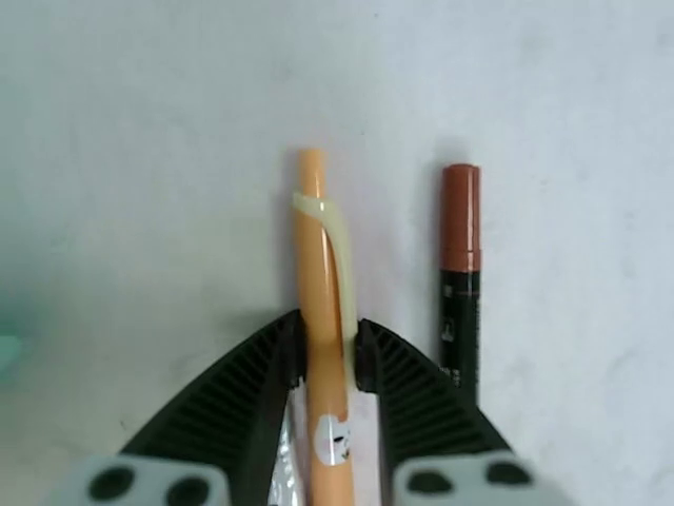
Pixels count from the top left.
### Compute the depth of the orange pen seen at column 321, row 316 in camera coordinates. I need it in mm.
Close to 129 mm.

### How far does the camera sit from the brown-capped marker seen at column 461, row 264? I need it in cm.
Depth: 13.9 cm.

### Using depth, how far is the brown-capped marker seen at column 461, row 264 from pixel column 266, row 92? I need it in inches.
My estimate is 2.9 in.

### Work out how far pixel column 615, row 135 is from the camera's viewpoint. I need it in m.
Maybe 0.144 m.

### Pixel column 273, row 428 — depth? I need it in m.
The camera is 0.104 m from pixel column 273, row 428.

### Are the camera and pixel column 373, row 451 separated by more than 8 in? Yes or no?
No.

